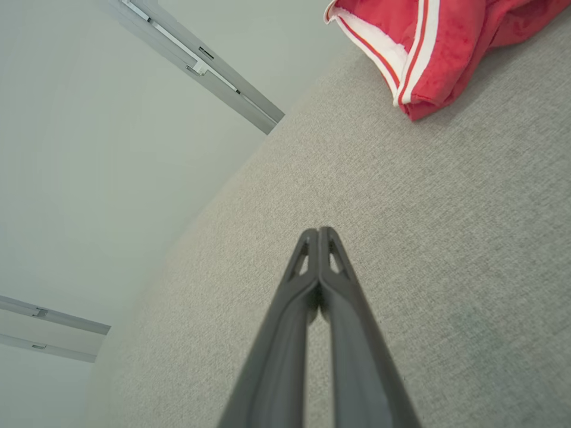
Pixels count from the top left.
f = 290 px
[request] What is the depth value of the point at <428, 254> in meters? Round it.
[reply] 0.16 m
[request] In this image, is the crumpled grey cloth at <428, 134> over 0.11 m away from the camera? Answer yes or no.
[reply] No crumpled grey cloth in view
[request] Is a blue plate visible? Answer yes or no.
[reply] No
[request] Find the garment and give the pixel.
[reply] <440, 35>
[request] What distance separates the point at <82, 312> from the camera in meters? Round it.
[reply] 1.10 m
